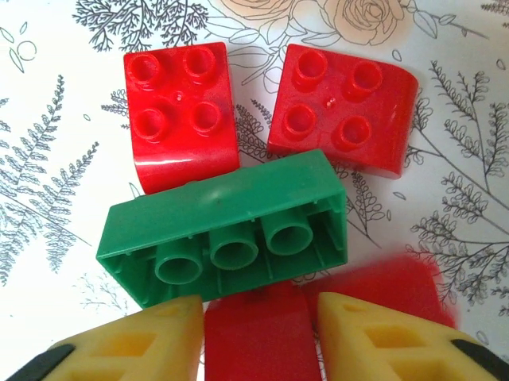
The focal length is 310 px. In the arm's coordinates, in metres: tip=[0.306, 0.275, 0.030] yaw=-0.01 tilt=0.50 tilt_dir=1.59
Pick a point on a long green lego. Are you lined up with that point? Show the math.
Long green lego: pixel (246, 229)
Spot straight below the gripper: (260, 308)
Offset right in the image ≈ -0.003 m
Offset up in the image ≈ 0.025 m
Image right, in the arm's axes = (cos(yaw), sin(yaw)) = (cos(-0.01), sin(-0.01)) = (1.000, -0.010)
Image up, in the arm's axes = (-sin(yaw), cos(yaw)) = (0.010, 1.000)
Move = offset right * image right + offset up * image up = -0.003 * (1.000, -0.010) + 0.025 * (0.010, 1.000) = (-0.003, 0.025) m
Target = tip + move = (0.306, 0.275) + (-0.003, 0.025) = (0.303, 0.300) m
Length of the move = sqrt((-0.003)^2 + 0.025^2) = 0.025 m
Lined up (within 0.02 m)? 0.025 >= 0.02, so no
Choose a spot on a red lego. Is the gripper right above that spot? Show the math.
Red lego: pixel (179, 91)
Spot straight below the gripper: (260, 308)
Offset right in the image ≈ -0.024 m
Offset up in the image ≈ 0.066 m
Image right, in the arm's axes = (cos(yaw), sin(yaw)) = (cos(-0.01), sin(-0.01)) = (1.000, -0.010)
Image up, in the arm's axes = (-sin(yaw), cos(yaw)) = (0.010, 1.000)
Move = offset right * image right + offset up * image up = -0.024 * (1.000, -0.010) + 0.066 * (0.010, 1.000) = (-0.023, 0.066) m
Target = tip + move = (0.306, 0.275) + (-0.023, 0.066) = (0.283, 0.341) m
Length of the move = sqrt((-0.023)^2 + 0.066^2) = 0.070 m
Lined up (within 0.02 m)? 0.070 >= 0.02, so no
